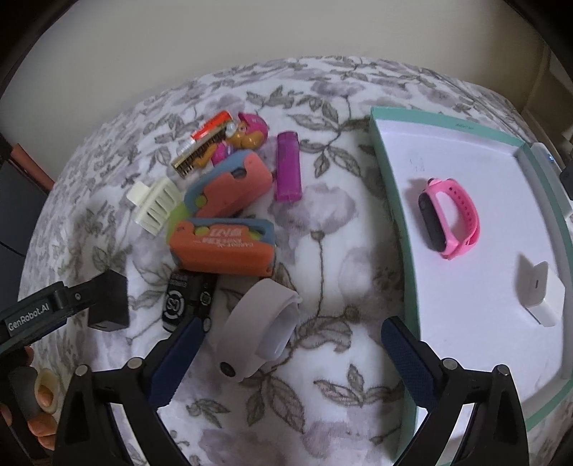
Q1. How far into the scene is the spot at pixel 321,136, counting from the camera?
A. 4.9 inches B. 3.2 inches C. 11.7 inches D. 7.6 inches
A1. D

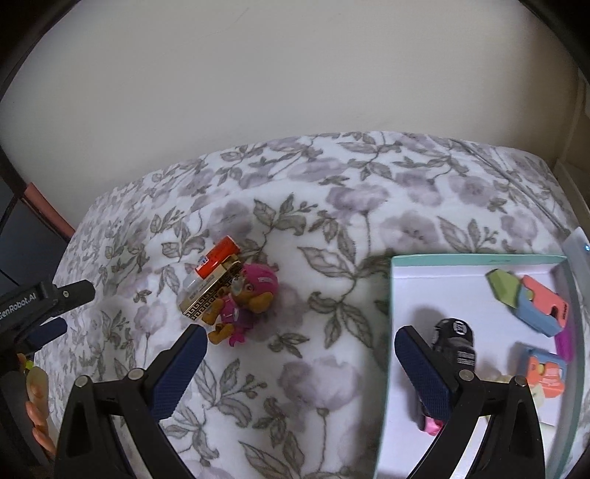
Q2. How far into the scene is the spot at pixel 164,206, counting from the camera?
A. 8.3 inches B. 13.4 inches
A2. B

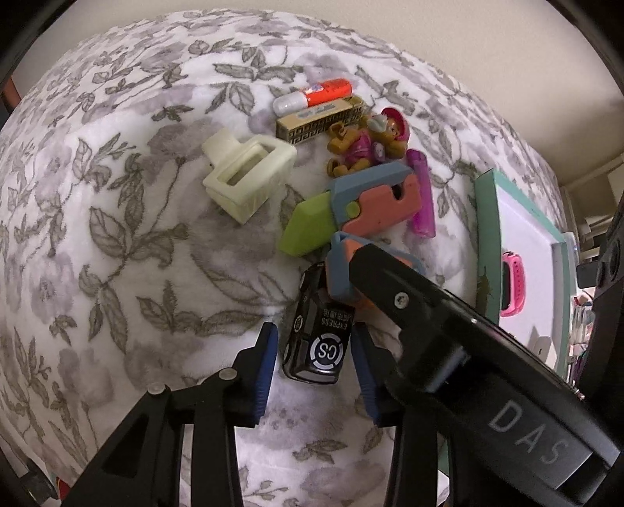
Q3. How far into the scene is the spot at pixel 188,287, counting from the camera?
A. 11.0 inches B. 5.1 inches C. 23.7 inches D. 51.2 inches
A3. B

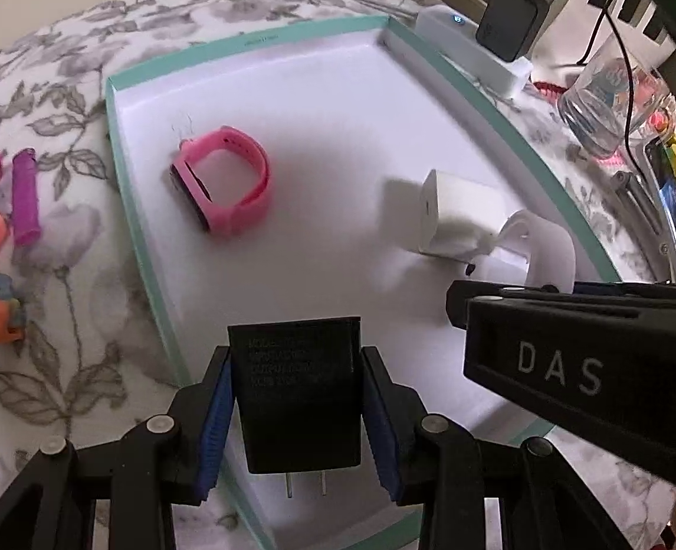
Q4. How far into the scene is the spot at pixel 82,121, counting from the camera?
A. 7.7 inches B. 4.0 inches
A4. A

